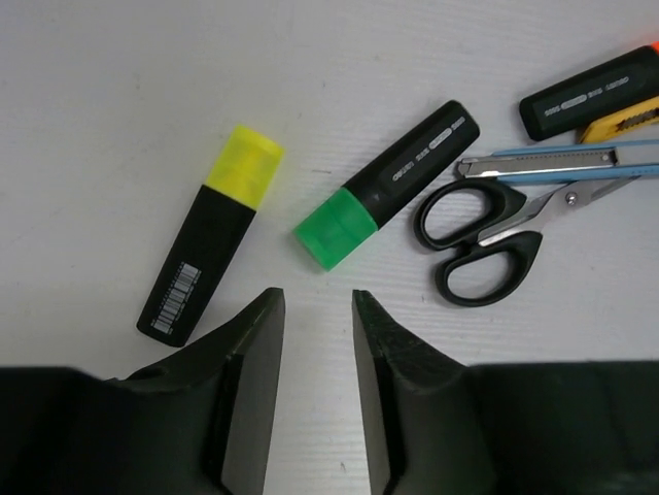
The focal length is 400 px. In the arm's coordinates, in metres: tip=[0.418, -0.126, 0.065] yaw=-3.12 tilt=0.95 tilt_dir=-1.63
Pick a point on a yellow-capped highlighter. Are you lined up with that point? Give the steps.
Yellow-capped highlighter: pixel (211, 235)
Where the gripper would land if lowered straight down: (309, 292)
Offset right in the picture: about -0.044 m
Offset up in the picture: about 0.026 m
Picture right, in the arm's axes = (cos(yaw), sin(yaw)) = (cos(-3.12), sin(-3.12)) = (-1.000, -0.022)
Picture up, in the arm's axes = (-sin(yaw), cos(yaw)) = (0.022, -1.000)
Move = offset right * picture right + offset up * picture up = -0.044 * (-1.000, -0.022) + 0.026 * (0.022, -1.000) = (0.045, -0.025) m
Target = tip + move = (0.418, -0.126) + (0.045, -0.025) = (0.463, -0.151) m
Distance to move = sqrt(0.045^2 + (-0.025)^2) = 0.051 m
Lined up (within 0.02 m)? 0.051 >= 0.02, so no
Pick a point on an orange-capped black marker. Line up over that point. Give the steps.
Orange-capped black marker: pixel (587, 92)
Where the gripper would land if lowered straight down: (309, 292)
Offset right in the picture: about 0.140 m
Offset up in the picture: about 0.100 m
Picture right, in the arm's axes = (cos(yaw), sin(yaw)) = (cos(-3.12), sin(-3.12)) = (-1.000, -0.022)
Picture up, in the arm's axes = (-sin(yaw), cos(yaw)) = (0.022, -1.000)
Move = offset right * picture right + offset up * picture up = 0.140 * (-1.000, -0.022) + 0.100 * (0.022, -1.000) = (-0.138, -0.103) m
Target = tip + move = (0.418, -0.126) + (-0.138, -0.103) = (0.280, -0.229) m
Distance to move = sqrt((-0.138)^2 + (-0.103)^2) = 0.172 m
Lined up to begin with (within 0.02 m)? 0.172 >= 0.02, so no
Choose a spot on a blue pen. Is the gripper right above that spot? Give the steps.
Blue pen: pixel (576, 164)
Where the gripper would land if lowered straight down: (309, 292)
Offset right in the picture: about 0.137 m
Offset up in the picture: about 0.064 m
Picture right, in the arm's axes = (cos(yaw), sin(yaw)) = (cos(-3.12), sin(-3.12)) = (-1.000, -0.022)
Picture up, in the arm's axes = (-sin(yaw), cos(yaw)) = (0.022, -1.000)
Move = offset right * picture right + offset up * picture up = 0.137 * (-1.000, -0.022) + 0.064 * (0.022, -1.000) = (-0.136, -0.067) m
Target = tip + move = (0.418, -0.126) + (-0.136, -0.067) = (0.282, -0.193) m
Distance to move = sqrt((-0.136)^2 + (-0.067)^2) = 0.152 m
Lined up (within 0.02 m)? 0.152 >= 0.02, so no
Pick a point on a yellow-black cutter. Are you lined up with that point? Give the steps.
Yellow-black cutter: pixel (623, 119)
Where the gripper would land if lowered straight down: (309, 292)
Offset right in the picture: about 0.163 m
Offset up in the picture: about 0.089 m
Picture right, in the arm's axes = (cos(yaw), sin(yaw)) = (cos(-3.12), sin(-3.12)) = (-1.000, -0.022)
Picture up, in the arm's axes = (-sin(yaw), cos(yaw)) = (0.022, -1.000)
Move = offset right * picture right + offset up * picture up = 0.163 * (-1.000, -0.022) + 0.089 * (0.022, -1.000) = (-0.161, -0.093) m
Target = tip + move = (0.418, -0.126) + (-0.161, -0.093) = (0.257, -0.219) m
Distance to move = sqrt((-0.161)^2 + (-0.093)^2) = 0.186 m
Lined up (within 0.02 m)? 0.186 >= 0.02, so no
